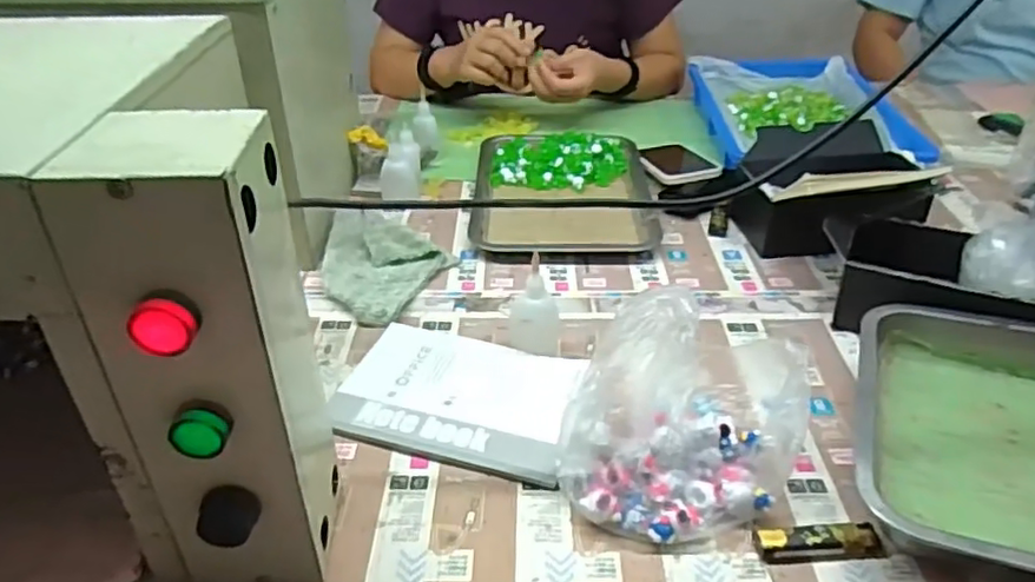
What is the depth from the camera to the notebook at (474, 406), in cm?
59.5
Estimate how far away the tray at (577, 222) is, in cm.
90.0
